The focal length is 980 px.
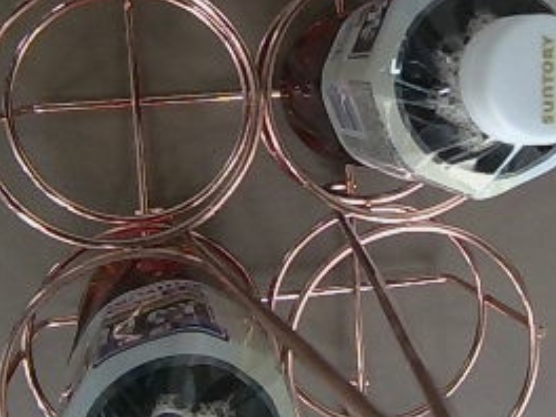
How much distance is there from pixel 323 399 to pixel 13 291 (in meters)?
0.142

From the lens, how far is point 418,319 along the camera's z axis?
448mm

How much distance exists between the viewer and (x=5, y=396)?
0.435 meters

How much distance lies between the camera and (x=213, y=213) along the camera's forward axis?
16.75 inches

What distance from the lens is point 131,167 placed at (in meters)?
0.429

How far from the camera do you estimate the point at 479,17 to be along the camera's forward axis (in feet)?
0.820

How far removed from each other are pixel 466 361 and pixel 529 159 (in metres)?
0.221

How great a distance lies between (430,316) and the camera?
449 millimetres

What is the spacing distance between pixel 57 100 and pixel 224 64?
0.231 feet

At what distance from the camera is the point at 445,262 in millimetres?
445

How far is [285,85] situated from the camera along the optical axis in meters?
0.400

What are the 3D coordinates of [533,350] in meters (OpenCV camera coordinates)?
(0.118, 0.066, 0.450)

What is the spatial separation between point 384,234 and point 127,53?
0.135 m

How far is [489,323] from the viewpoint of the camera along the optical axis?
1.482ft

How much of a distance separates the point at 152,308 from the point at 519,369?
0.220 metres

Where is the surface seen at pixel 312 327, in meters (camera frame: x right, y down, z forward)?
(0.016, 0.053, 0.446)

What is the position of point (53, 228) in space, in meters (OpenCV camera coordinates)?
(-0.091, 0.008, 0.420)

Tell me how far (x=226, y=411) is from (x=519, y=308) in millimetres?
234
